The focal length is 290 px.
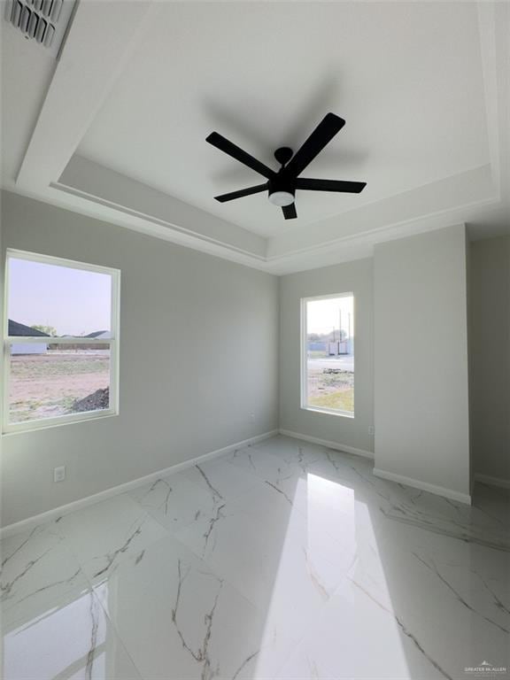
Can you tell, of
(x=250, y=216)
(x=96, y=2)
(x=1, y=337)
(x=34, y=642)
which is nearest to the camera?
(x=96, y=2)

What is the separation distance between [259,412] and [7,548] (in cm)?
290

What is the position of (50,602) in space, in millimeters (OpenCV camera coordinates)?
(-1143, 1470, 1630)

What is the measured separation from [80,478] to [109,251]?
81.6 inches

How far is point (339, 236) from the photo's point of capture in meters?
3.21

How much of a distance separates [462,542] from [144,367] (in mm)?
3028

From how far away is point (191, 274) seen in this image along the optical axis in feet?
11.2

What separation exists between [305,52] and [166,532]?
313cm

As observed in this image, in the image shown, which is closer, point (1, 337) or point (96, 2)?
point (96, 2)

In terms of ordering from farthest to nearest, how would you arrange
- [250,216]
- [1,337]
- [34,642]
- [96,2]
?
[250,216] > [1,337] > [34,642] > [96,2]

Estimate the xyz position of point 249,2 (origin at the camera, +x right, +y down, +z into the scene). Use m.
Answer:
(-0.02, -1.44, 1.24)

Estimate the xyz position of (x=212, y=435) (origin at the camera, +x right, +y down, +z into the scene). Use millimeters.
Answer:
(-533, 1182, 3613)

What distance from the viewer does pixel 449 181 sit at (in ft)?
8.16

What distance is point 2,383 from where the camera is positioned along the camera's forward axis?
2.21 m

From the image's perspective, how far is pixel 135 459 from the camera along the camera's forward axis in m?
2.91

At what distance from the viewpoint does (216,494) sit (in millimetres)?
2773

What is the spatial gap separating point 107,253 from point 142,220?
17.7 inches

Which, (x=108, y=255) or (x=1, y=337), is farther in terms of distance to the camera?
(x=108, y=255)

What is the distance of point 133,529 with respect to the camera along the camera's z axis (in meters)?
2.25

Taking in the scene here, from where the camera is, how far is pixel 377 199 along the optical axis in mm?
2891

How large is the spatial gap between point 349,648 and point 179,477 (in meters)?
2.12

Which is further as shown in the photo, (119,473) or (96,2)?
(119,473)

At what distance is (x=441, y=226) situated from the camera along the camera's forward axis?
9.17 ft
